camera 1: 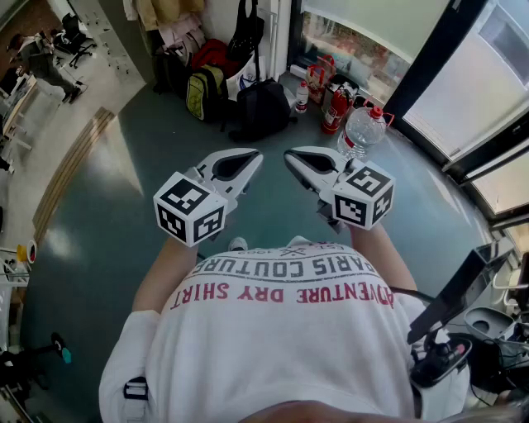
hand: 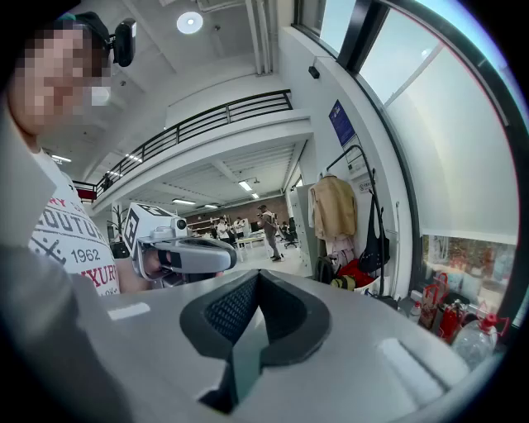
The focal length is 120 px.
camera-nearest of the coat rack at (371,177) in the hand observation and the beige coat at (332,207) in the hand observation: The coat rack.
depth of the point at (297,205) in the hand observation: 273 cm.
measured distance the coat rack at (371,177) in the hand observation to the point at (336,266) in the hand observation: 115 cm.
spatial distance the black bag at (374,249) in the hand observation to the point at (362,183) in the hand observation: 75 cm.
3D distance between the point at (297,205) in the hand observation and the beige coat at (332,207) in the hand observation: 136 cm.
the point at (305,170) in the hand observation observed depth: 304 cm.
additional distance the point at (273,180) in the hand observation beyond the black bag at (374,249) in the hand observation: 475 cm.
